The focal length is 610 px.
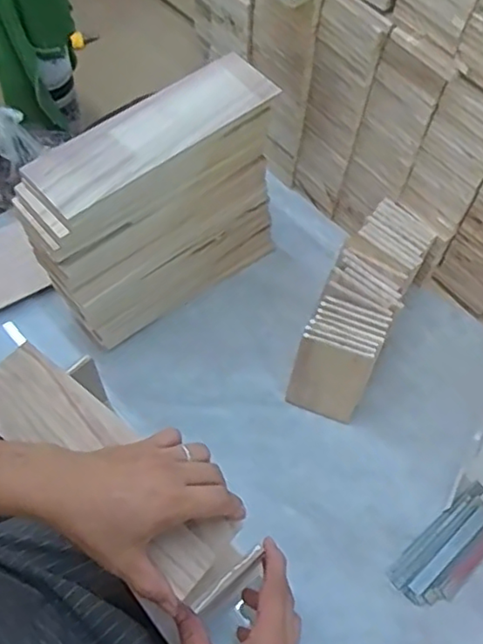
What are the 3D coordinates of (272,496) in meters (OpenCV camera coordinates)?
(0.032, 0.181, 0.626)

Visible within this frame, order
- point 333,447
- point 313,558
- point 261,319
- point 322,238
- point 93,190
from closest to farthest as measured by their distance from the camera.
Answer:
point 93,190 → point 313,558 → point 333,447 → point 261,319 → point 322,238

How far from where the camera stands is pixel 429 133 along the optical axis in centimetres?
62.7

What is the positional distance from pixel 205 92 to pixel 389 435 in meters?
0.403

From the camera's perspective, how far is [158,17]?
1026 millimetres

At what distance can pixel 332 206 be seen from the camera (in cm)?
79.6

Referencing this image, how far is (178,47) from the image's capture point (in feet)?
3.353

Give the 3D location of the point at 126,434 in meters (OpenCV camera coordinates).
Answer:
(-0.095, 0.093, 0.502)

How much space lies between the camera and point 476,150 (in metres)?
0.596

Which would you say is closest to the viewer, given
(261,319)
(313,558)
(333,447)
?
(313,558)

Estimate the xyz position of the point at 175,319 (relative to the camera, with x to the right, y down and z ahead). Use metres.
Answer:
(-0.079, -0.002, 0.731)

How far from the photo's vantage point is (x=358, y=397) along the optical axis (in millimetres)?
669

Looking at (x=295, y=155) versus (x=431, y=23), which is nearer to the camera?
(x=431, y=23)

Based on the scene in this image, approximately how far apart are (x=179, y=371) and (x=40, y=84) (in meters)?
0.395

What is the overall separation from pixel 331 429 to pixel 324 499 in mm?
79

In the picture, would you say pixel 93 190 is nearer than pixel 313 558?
Yes

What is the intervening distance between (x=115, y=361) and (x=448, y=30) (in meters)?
0.465

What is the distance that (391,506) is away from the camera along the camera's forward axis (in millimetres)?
628

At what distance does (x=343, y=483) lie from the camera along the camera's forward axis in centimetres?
64.3

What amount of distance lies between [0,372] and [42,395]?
4.6 centimetres

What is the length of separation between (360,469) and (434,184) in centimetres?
31.5

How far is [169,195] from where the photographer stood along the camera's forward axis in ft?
1.964

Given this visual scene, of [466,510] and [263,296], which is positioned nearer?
[466,510]
